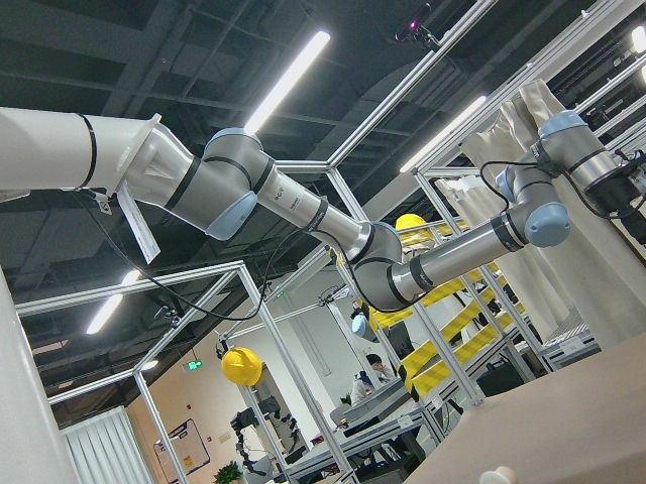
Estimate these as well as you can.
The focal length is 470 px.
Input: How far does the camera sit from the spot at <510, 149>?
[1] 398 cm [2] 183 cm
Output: [2] 183 cm
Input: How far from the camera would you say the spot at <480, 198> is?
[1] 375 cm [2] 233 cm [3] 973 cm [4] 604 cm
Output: [2] 233 cm
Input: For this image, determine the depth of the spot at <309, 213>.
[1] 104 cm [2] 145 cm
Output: [1] 104 cm
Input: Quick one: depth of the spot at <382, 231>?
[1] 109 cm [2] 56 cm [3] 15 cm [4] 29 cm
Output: [1] 109 cm
